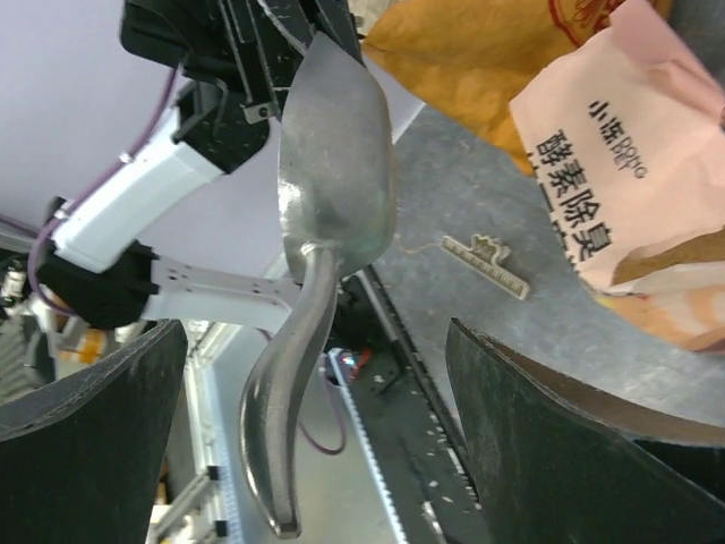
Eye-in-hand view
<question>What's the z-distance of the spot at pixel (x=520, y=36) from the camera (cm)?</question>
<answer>46.0</answer>
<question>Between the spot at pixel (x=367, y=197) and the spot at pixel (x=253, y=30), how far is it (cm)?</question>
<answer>14.5</answer>
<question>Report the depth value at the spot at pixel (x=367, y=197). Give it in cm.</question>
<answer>19.7</answer>
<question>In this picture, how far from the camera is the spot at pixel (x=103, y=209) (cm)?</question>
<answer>41.9</answer>
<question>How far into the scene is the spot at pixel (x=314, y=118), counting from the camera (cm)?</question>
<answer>20.6</answer>
